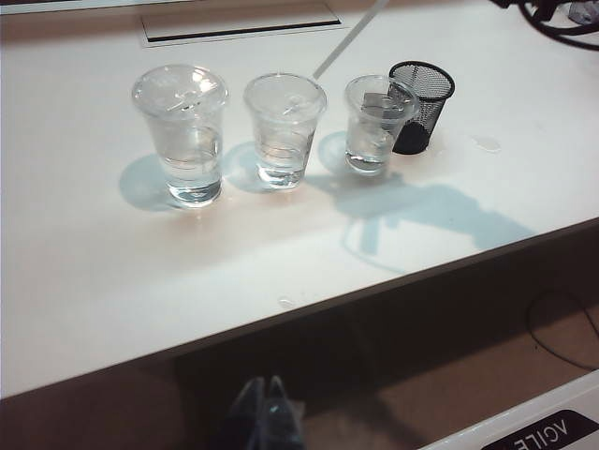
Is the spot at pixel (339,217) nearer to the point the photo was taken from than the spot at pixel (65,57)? yes
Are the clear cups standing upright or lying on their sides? The clear cups are standing upright.
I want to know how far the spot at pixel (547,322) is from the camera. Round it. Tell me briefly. Looks like 1.35 metres.
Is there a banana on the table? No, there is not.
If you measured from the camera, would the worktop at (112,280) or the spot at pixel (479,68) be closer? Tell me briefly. It's the worktop at (112,280).
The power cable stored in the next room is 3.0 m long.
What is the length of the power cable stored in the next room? The power cable is 3.0 m long.
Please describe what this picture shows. The picture shows three clear plastic cups containing clear liquid and a black mesh holder on a white table, with a thin pale stick slanting above them.
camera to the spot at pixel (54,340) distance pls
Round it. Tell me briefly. The camera is 0.41 metres from the spot at pixel (54,340).
